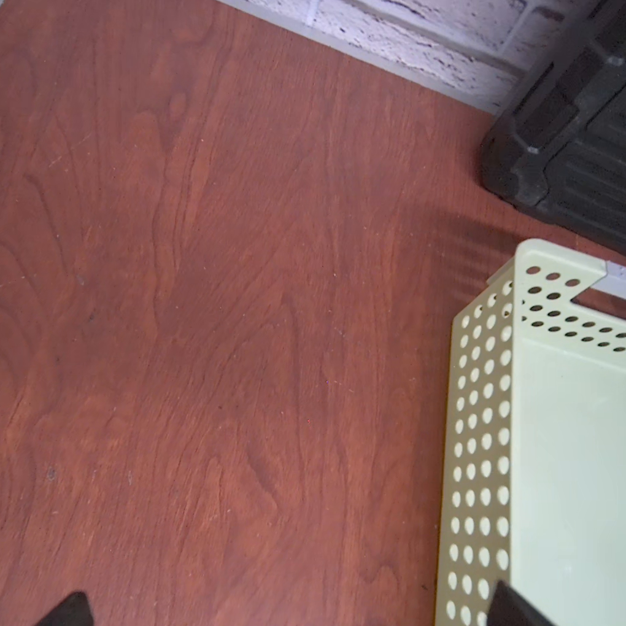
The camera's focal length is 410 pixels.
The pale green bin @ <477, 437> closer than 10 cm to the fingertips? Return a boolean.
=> false
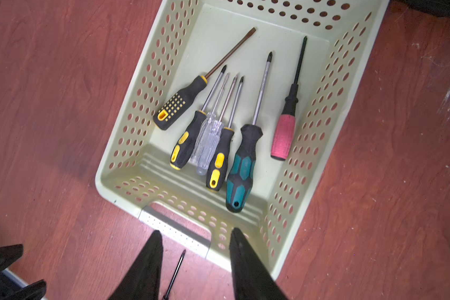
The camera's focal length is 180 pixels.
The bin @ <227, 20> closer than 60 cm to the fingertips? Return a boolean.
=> true
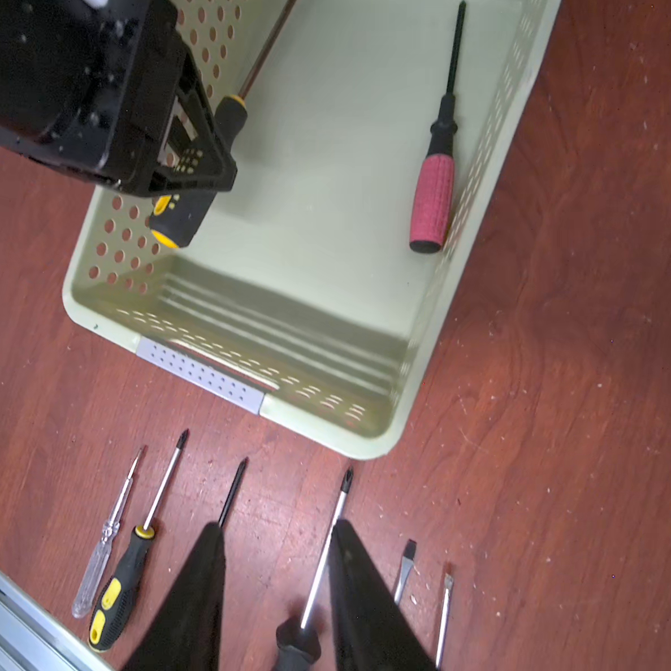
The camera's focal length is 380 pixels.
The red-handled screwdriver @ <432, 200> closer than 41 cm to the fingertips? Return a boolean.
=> true
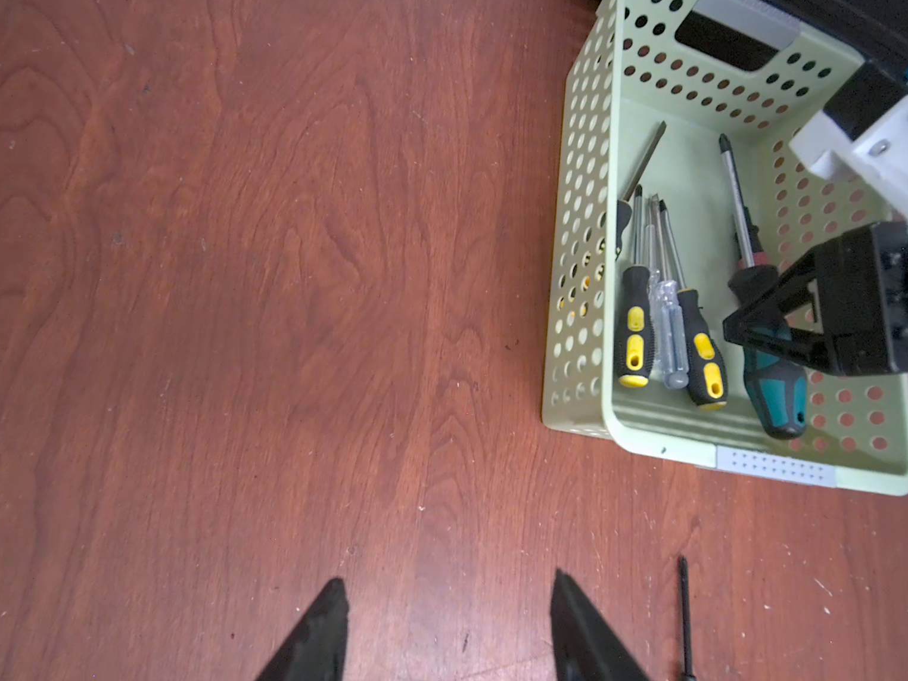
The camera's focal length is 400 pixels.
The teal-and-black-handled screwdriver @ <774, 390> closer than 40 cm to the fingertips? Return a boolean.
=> true
